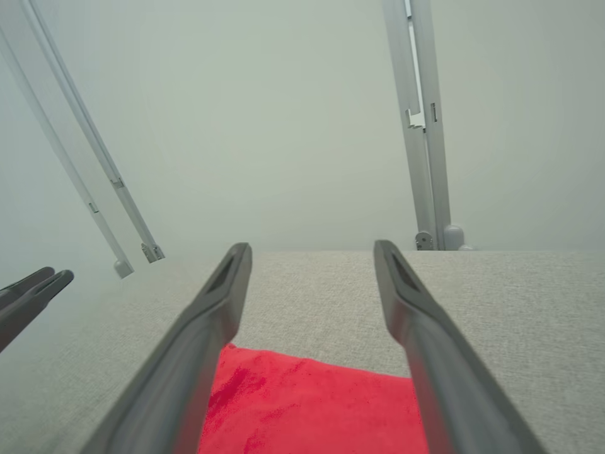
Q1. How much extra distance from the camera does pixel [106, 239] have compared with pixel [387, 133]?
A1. Looks like 489 mm.

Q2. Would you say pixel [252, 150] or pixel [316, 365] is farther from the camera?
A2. Probably pixel [252, 150].

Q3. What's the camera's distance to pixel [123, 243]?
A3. Roughly 1189 mm from the viewpoint.

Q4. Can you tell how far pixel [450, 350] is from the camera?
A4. I'd estimate 67 mm.

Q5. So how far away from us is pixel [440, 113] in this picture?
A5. It's about 583 mm away.

